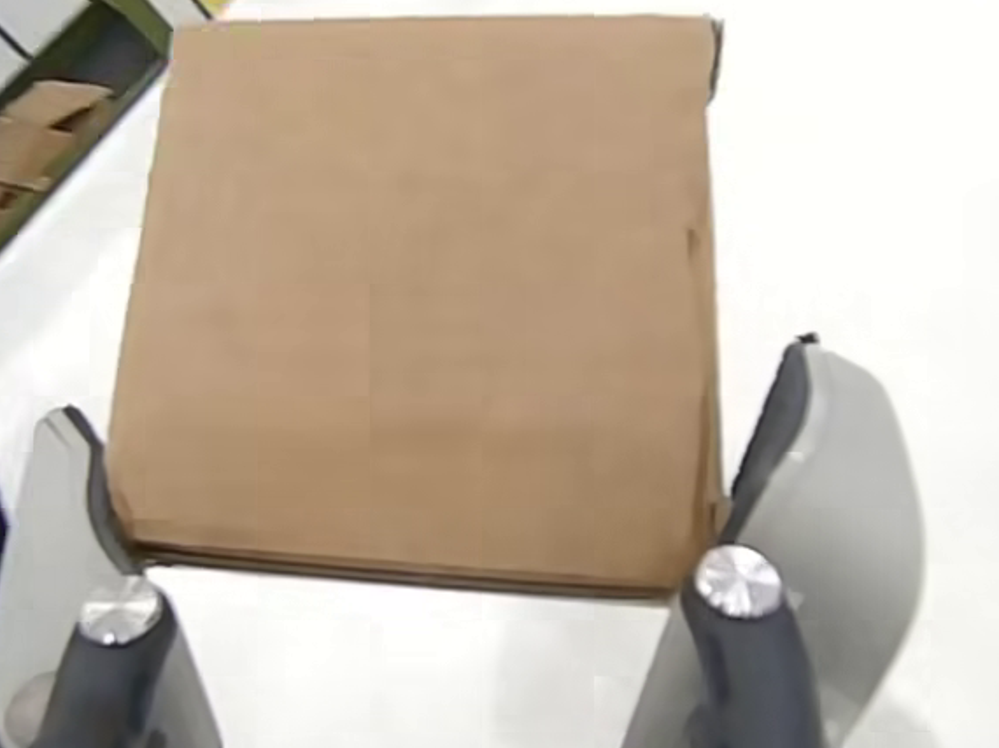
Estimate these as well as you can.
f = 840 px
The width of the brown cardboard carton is 3.2 inches.
